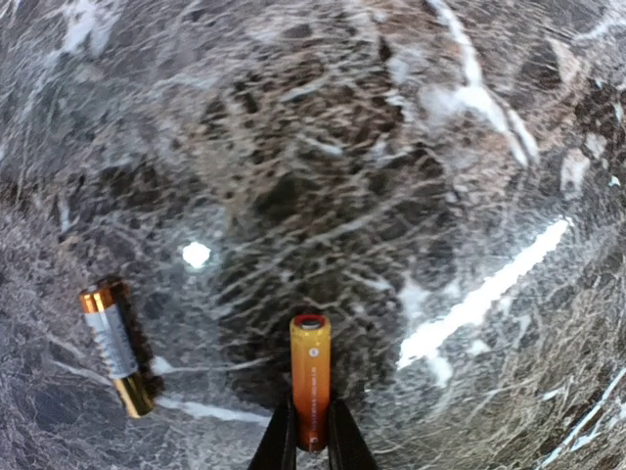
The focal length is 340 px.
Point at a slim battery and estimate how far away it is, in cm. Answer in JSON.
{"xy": [309, 330], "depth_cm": 8.2}
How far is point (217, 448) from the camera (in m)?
0.099
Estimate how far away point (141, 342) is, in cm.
9.2
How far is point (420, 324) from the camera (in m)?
0.089
